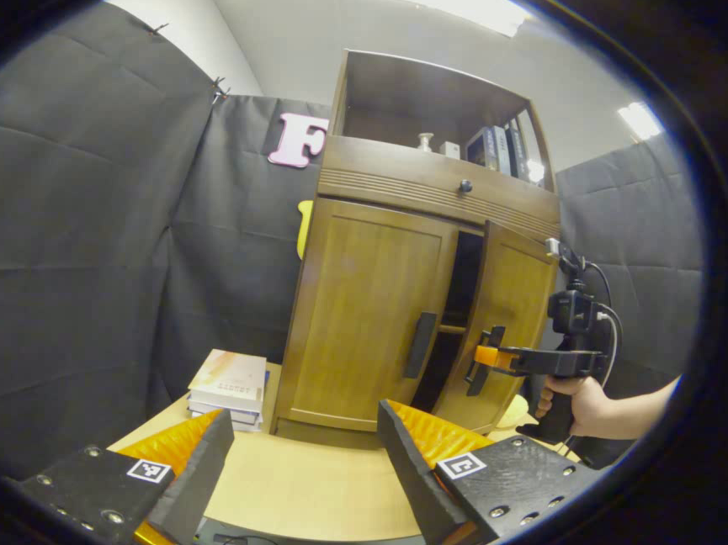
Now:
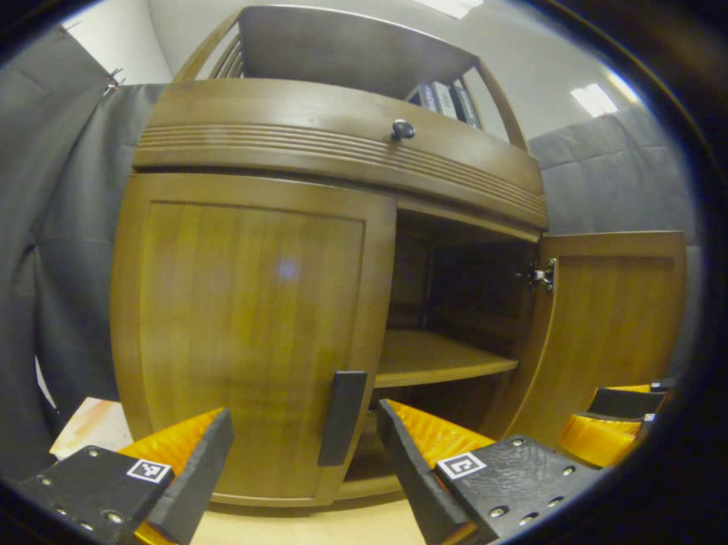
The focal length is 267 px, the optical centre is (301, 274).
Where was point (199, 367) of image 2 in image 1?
[351, 306]
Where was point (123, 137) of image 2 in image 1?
[242, 144]
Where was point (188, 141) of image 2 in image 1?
[350, 184]
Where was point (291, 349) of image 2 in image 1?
[399, 300]
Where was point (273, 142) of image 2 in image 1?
[397, 191]
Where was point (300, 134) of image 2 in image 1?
[411, 187]
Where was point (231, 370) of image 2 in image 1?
[367, 309]
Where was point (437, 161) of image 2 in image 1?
[485, 204]
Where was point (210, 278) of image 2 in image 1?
[365, 260]
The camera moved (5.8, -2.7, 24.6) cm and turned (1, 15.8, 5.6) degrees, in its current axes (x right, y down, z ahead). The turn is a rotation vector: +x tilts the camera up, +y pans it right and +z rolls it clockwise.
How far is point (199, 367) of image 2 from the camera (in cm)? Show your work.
Match in image 1: (351, 306)
Lens distortion: too large to triangulate
Estimated depth: about 21.9 cm
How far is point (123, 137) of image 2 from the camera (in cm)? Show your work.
Match in image 1: (242, 144)
Lens distortion: too large to triangulate
Estimated depth: about 68.6 cm
